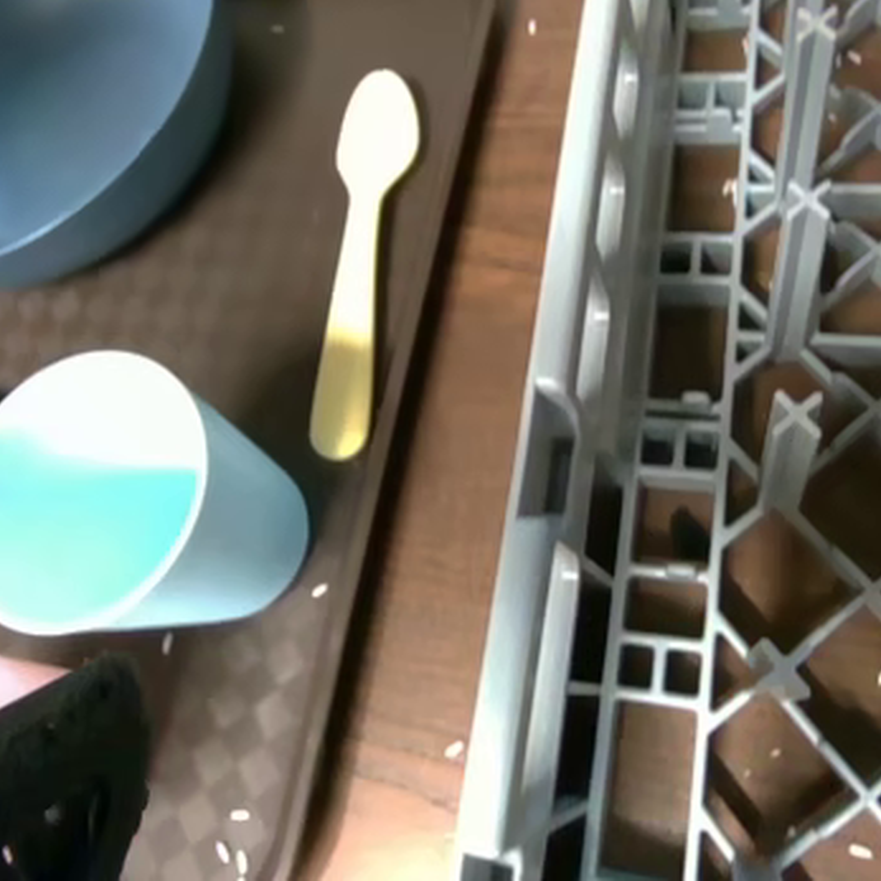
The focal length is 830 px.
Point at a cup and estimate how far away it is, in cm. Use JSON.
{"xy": [125, 511], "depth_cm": 26.3}
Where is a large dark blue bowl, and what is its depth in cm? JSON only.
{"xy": [19, 85], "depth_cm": 39.1}
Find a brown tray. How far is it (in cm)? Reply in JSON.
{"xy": [209, 298], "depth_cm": 33.0}
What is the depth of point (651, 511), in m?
0.262
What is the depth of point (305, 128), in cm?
34.9
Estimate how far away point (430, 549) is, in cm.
28.0
